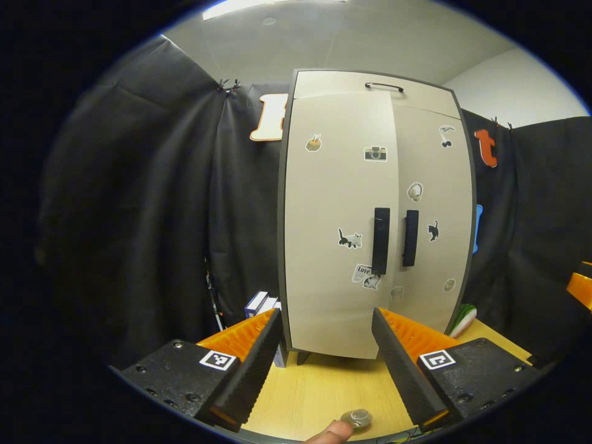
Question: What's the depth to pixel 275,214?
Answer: 83.7cm.

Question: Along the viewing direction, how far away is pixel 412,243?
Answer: 35.1cm.

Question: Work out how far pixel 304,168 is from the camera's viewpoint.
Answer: 41.1cm.

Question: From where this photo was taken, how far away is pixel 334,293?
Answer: 40.4cm.

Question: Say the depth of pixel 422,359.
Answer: 5.3cm.

